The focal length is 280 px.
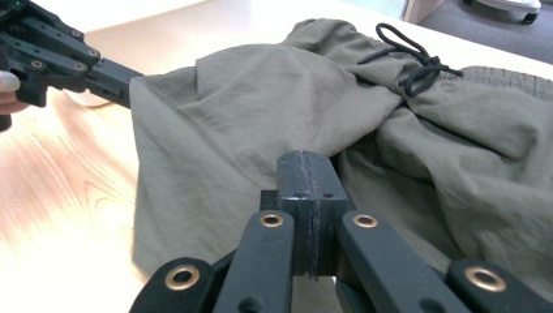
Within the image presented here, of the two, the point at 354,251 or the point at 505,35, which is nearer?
the point at 354,251

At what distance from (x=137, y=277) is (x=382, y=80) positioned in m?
0.28

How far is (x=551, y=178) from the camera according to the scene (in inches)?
8.20

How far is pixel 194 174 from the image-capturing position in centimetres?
16.0

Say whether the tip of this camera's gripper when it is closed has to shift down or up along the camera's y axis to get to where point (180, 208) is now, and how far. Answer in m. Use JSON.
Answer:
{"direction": "down", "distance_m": 0.022}

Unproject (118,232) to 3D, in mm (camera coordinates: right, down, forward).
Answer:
(-137, 67, 245)

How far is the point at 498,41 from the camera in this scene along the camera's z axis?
141.3 centimetres

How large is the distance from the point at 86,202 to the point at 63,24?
15.5cm

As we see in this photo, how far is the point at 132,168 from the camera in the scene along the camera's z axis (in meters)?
0.29

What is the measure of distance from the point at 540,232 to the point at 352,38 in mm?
261

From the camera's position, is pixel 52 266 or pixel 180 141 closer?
pixel 180 141

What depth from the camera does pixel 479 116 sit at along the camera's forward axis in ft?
0.83

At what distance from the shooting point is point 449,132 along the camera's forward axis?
258mm

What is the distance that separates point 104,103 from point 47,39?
0.16 meters

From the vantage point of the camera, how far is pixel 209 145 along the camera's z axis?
169 millimetres

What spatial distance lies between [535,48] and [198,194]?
6.014ft

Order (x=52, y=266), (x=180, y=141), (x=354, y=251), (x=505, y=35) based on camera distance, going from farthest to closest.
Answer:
(x=505, y=35) → (x=52, y=266) → (x=180, y=141) → (x=354, y=251)

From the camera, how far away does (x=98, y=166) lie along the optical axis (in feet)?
0.96

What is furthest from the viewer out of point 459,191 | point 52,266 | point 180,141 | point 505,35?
point 505,35

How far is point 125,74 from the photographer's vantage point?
210mm

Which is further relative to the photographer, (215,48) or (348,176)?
(215,48)

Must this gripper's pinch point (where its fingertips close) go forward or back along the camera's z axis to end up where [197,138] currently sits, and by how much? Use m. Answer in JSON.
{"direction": "forward", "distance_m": 0.061}

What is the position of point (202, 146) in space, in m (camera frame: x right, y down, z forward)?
(-0.043, -0.006, 0.168)

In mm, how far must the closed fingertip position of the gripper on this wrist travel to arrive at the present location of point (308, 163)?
9

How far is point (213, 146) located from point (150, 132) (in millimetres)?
42

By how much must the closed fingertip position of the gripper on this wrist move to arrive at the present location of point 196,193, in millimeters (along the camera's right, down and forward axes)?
(-52, 14, 42)

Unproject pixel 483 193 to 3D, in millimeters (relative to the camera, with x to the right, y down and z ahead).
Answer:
(136, 25, 184)
